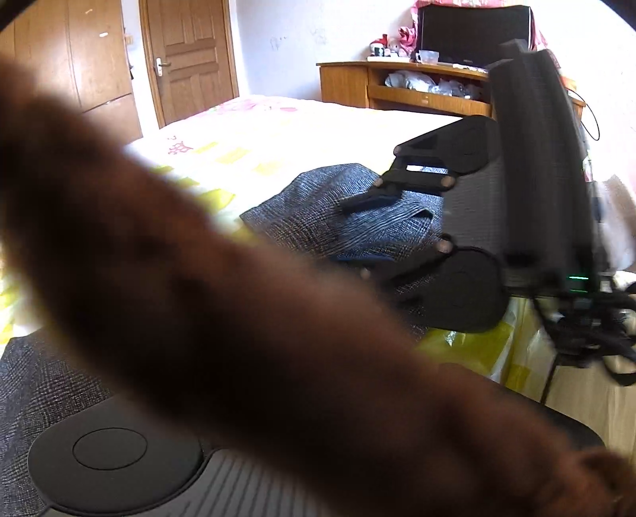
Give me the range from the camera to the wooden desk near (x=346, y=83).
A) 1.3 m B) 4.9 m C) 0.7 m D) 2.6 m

A)

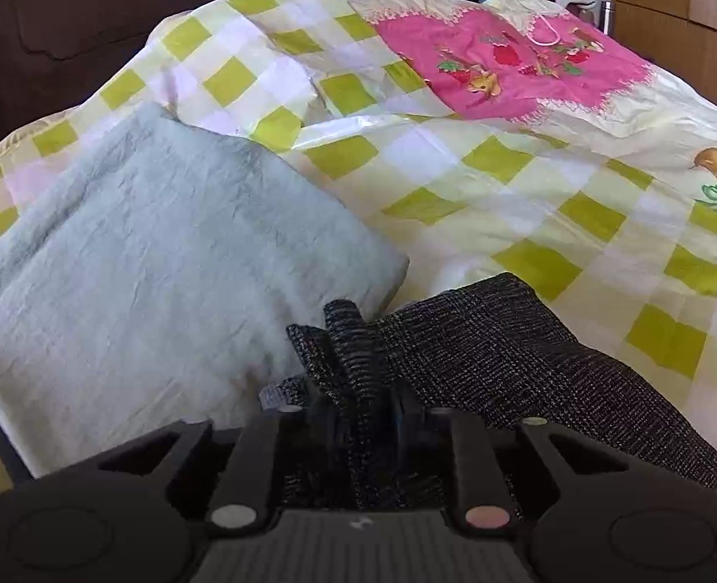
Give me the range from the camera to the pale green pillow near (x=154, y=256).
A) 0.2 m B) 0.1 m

A)

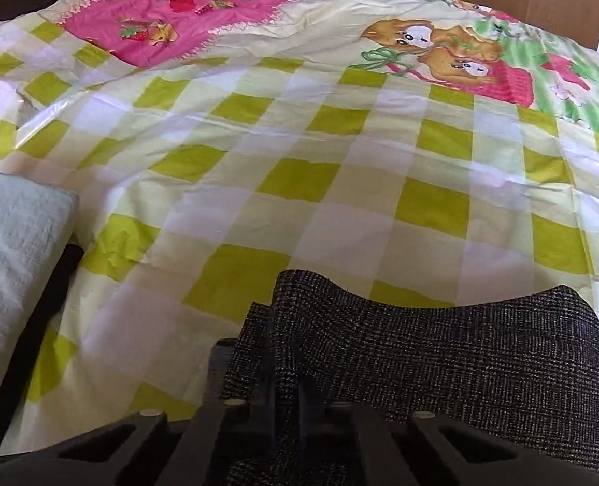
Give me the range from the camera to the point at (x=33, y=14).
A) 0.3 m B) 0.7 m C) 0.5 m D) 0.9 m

C)

